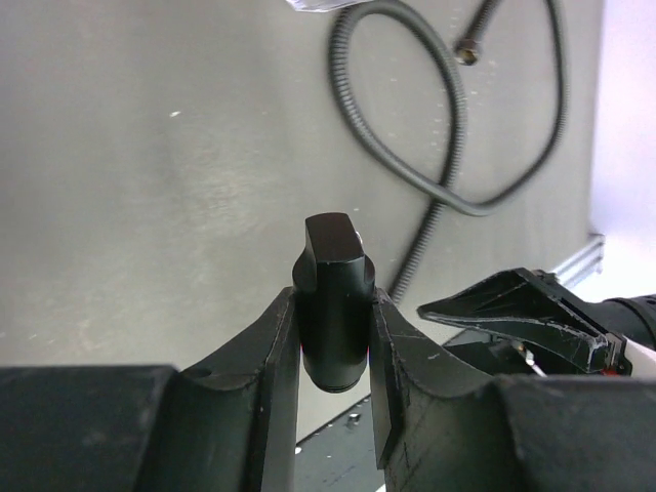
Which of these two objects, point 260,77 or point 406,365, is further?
point 260,77

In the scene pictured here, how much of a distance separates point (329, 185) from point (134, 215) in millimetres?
152

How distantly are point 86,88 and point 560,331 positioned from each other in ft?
1.011

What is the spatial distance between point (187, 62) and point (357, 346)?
0.213 meters

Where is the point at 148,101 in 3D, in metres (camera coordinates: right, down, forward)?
(-0.110, -0.086, 0.237)

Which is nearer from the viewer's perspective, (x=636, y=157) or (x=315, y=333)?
(x=315, y=333)

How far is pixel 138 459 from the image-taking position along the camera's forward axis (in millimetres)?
34

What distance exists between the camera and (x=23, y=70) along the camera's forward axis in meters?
0.199

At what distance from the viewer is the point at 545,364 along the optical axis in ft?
0.941

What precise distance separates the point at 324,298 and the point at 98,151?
0.184m

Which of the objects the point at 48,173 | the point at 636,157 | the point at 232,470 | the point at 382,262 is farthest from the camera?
the point at 636,157

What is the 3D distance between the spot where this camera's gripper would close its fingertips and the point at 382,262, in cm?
24.6

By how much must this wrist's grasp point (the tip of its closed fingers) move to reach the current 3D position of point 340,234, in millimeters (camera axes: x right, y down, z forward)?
(1, -23, -33)

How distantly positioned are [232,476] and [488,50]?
498 millimetres

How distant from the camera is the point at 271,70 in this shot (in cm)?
28.4

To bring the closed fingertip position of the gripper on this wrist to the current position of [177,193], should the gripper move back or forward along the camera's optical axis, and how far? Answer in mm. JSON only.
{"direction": "forward", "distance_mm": 107}

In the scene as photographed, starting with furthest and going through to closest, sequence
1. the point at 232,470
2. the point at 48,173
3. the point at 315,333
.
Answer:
the point at 48,173
the point at 315,333
the point at 232,470

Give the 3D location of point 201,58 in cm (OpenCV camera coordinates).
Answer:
(-8.4, -11.9, 25.2)

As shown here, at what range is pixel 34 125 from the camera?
0.205 metres

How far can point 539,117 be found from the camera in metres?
0.545

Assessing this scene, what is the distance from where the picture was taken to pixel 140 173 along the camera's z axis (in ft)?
0.790

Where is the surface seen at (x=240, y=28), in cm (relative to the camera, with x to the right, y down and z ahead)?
(-6.2, -14.5, 26.5)

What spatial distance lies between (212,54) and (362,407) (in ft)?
1.112

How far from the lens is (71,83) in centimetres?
21.2

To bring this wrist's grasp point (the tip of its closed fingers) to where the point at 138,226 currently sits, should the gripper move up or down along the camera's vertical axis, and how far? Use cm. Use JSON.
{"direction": "up", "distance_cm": 3.2}

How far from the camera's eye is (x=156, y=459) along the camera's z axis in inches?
1.48

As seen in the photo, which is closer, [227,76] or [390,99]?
[227,76]
